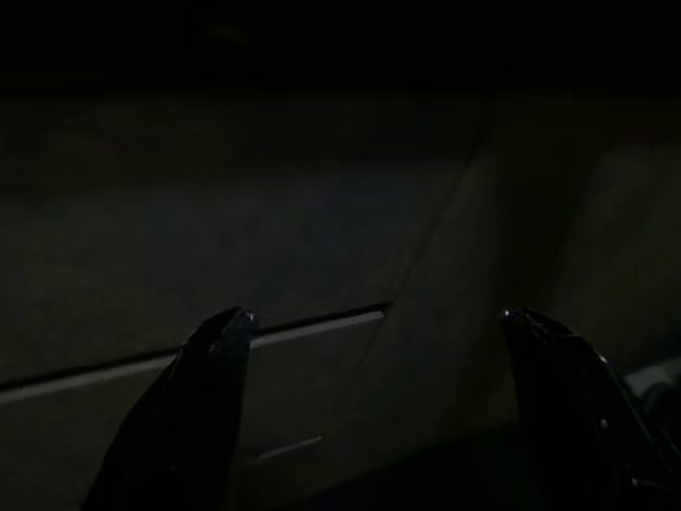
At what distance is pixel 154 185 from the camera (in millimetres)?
199

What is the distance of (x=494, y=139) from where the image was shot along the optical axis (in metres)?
0.254

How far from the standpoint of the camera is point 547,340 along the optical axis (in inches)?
3.51

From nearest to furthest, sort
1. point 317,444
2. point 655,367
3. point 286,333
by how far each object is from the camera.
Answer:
point 286,333
point 317,444
point 655,367

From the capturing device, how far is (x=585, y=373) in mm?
79

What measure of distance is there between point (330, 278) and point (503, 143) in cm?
11.9

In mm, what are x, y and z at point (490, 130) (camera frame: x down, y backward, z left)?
(-62, -247, -75)

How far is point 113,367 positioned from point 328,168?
6.41 inches

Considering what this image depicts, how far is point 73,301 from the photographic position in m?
0.229

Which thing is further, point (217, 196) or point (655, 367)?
point (655, 367)

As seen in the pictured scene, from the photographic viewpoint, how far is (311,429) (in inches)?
17.10

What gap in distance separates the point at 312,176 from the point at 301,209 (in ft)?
0.066

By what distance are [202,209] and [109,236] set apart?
0.131 ft

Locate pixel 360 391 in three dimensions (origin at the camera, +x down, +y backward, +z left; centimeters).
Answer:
(11.5, -41.7, -1.7)

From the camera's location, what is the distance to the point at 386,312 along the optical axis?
1.115 ft

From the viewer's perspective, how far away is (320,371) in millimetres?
364

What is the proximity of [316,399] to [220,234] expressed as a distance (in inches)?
8.19

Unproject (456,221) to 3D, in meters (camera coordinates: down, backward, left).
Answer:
(-0.020, -0.297, -0.069)

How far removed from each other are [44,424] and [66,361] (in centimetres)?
6.2

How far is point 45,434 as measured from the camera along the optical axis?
11.54 inches

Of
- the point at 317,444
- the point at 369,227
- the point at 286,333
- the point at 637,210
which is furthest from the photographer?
the point at 317,444

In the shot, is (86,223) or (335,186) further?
(335,186)

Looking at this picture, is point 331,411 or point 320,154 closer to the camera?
point 320,154
